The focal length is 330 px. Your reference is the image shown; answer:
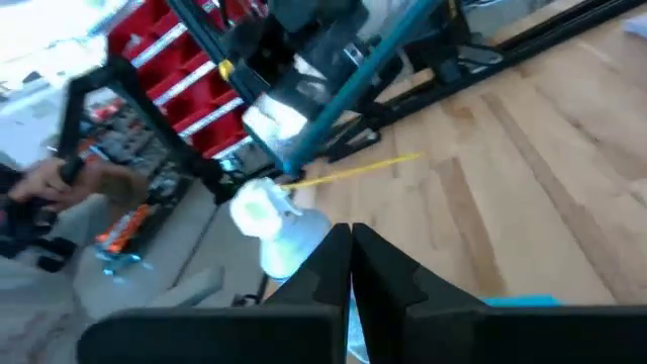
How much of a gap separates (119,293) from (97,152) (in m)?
1.321

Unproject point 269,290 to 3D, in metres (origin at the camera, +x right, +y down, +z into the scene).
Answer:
(-0.083, 0.165, 0.501)

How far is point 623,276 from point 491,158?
0.217m

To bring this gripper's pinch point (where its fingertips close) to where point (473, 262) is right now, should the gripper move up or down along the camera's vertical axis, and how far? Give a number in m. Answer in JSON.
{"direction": "down", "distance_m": 0.066}

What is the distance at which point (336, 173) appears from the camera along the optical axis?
0.670 metres

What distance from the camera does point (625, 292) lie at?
0.252 meters

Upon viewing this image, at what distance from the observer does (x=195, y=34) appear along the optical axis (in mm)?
602

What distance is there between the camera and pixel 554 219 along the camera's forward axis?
1.081ft

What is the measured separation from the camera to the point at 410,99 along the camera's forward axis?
678 mm

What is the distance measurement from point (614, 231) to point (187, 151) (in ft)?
2.529

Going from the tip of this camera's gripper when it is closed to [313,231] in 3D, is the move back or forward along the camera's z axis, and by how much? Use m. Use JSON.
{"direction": "forward", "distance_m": 0.137}

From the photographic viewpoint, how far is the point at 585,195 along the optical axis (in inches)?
13.01

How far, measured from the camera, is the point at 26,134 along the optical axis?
3141 mm

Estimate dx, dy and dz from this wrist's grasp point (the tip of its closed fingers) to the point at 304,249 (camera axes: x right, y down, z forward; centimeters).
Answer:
(-2.4, 3.0, 12.9)

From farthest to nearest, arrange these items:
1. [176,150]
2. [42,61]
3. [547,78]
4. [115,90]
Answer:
1. [42,61]
2. [176,150]
3. [115,90]
4. [547,78]

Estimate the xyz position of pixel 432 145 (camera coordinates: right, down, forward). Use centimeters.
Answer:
(18.4, -6.4, 55.3)

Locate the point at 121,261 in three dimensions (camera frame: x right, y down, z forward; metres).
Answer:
(-1.960, 0.762, 3.151)

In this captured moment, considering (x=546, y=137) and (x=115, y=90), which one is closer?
(x=546, y=137)

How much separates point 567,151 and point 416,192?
7.47 inches

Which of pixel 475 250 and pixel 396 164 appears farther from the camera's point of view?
pixel 396 164

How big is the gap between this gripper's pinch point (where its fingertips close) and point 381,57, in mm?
128

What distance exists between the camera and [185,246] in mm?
2996

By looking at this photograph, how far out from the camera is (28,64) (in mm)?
3018

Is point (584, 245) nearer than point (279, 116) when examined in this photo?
No

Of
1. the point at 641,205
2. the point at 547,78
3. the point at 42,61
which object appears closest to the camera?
the point at 641,205

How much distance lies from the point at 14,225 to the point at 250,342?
2.055ft

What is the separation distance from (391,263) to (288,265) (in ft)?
0.574
